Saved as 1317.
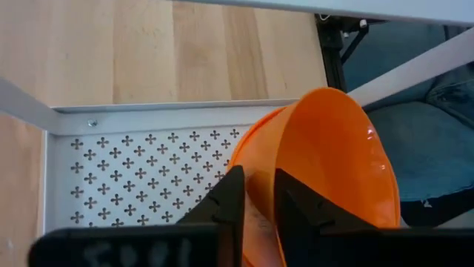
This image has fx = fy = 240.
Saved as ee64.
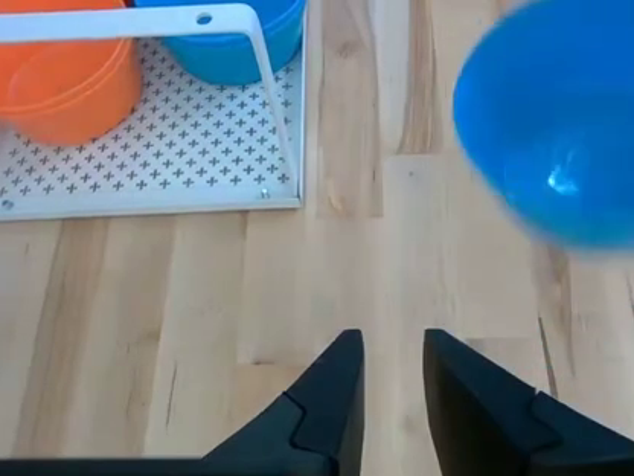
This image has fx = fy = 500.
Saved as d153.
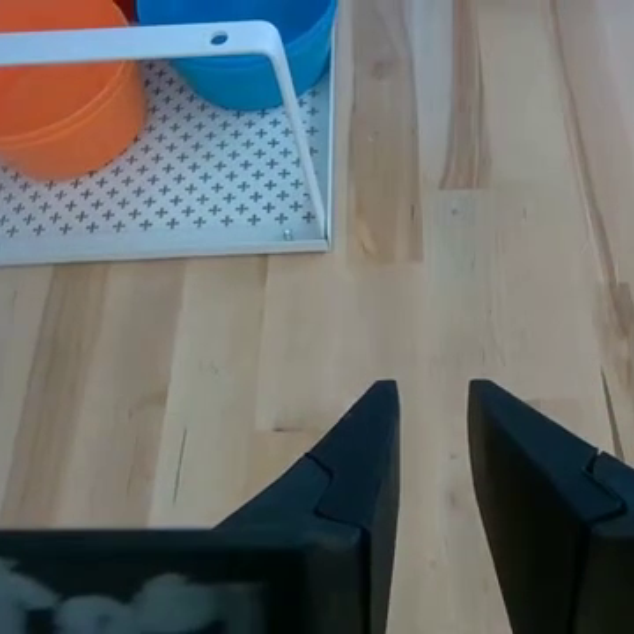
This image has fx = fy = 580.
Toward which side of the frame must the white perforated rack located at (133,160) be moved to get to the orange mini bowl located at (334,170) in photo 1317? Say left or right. right
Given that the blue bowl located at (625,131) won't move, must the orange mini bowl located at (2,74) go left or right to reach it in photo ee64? right
